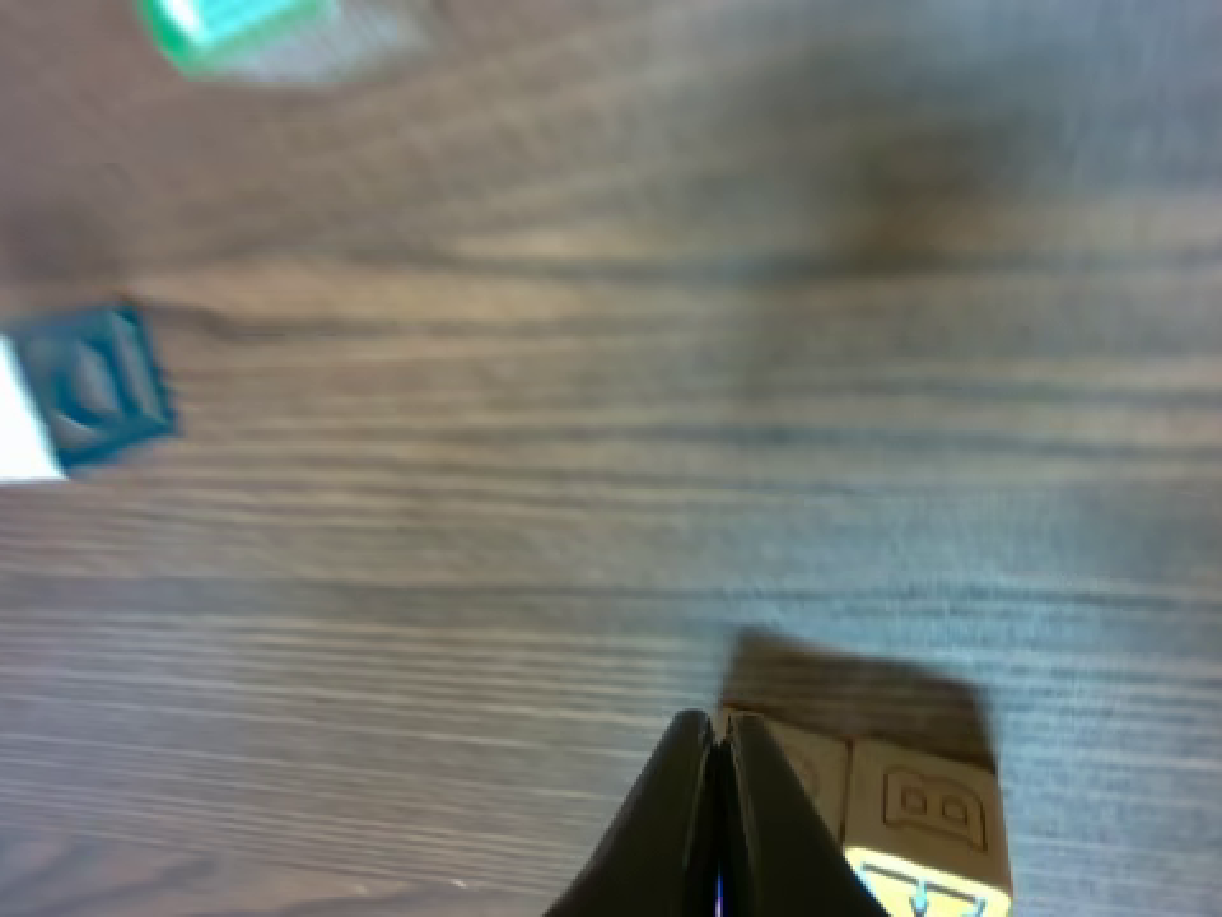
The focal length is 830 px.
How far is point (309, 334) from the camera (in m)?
0.168
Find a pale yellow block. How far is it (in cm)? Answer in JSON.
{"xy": [922, 824], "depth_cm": 15.1}
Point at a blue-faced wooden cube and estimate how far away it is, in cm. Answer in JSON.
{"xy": [36, 393], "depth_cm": 15.3}
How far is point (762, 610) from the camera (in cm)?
16.6
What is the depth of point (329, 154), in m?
0.154
